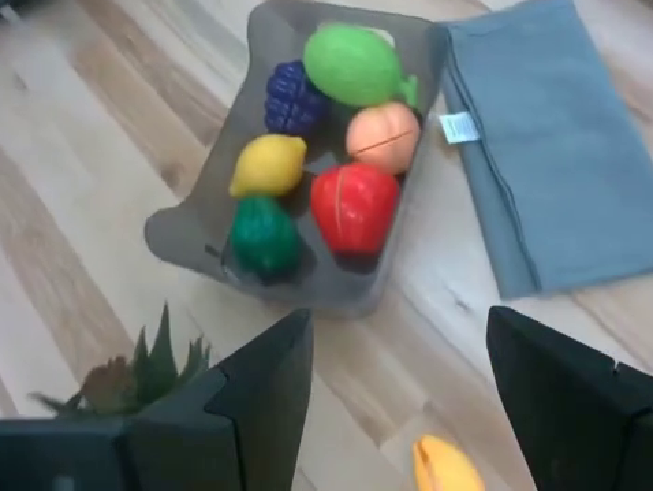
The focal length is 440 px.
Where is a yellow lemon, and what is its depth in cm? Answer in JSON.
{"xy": [268, 171], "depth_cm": 30.5}
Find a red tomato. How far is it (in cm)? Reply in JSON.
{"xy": [355, 190], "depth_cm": 27.6}
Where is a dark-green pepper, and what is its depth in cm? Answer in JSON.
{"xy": [265, 240], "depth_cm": 27.9}
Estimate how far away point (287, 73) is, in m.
0.32
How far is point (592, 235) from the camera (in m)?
0.29
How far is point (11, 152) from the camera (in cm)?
38.9
